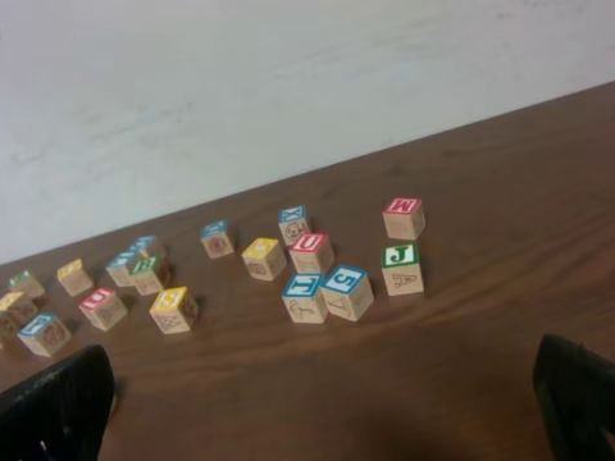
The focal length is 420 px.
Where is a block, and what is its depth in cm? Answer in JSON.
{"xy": [346, 286], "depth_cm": 33.3}
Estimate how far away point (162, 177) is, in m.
0.61
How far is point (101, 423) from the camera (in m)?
0.09
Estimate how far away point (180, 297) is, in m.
0.39
